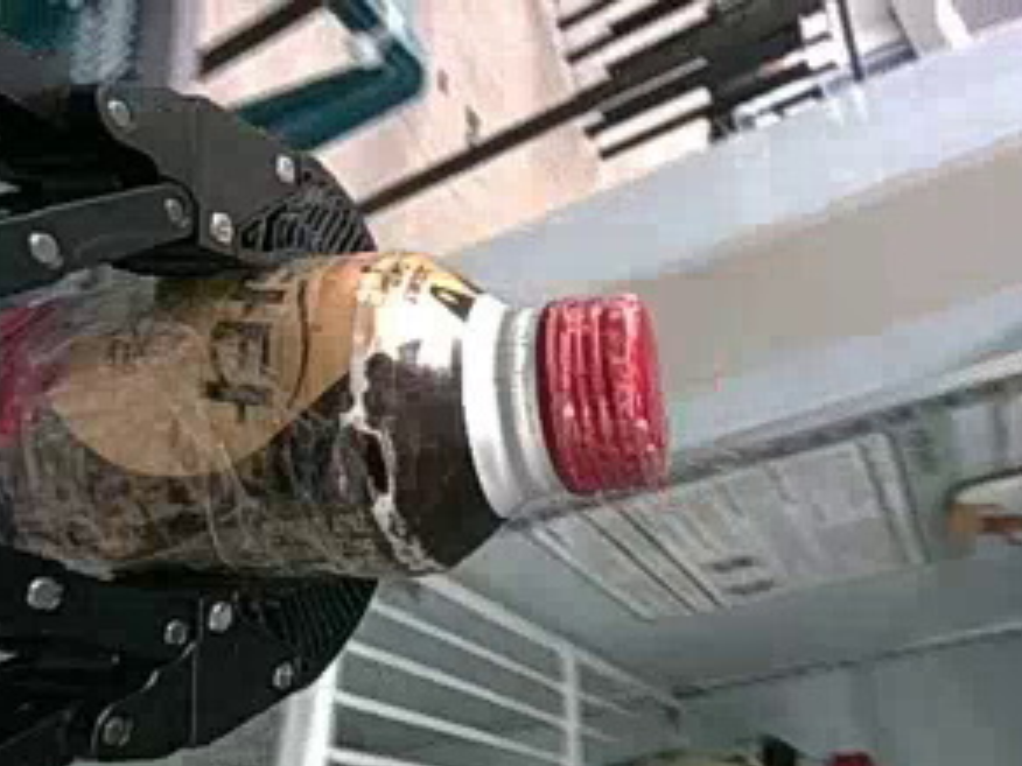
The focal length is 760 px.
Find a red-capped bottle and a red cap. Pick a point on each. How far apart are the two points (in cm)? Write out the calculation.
Red-capped bottle: at (309, 417), depth ≈ 12.0 cm
Red cap: at (603, 410), depth ≈ 11.9 cm
Difference across the image ≈ 4.6 cm
Depth difference = 12.0 − 11.9 = 0.1 cm
Distance = √(difference across the image² + depth difference²) = √(4.6² + 0.1²) = 4.6 cm
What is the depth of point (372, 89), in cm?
25.5
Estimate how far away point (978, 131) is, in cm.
18.3
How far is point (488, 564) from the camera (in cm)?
32.0
